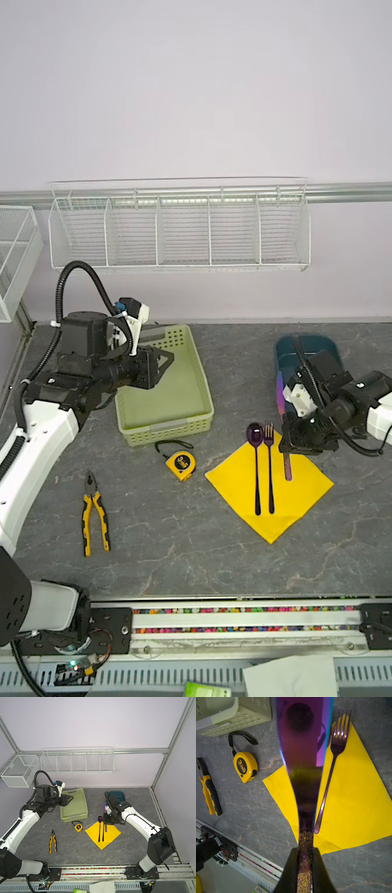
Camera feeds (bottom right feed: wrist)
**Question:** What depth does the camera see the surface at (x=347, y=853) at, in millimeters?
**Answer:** About 219mm.

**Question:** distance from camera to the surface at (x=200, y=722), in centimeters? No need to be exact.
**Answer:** About 19cm.

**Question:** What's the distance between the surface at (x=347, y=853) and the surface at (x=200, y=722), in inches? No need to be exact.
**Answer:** About 14in.

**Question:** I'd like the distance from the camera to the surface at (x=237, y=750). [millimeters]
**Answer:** About 288mm.

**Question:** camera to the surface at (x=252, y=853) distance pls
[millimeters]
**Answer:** About 380mm.

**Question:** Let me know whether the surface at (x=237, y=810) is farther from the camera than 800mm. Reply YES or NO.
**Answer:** NO.

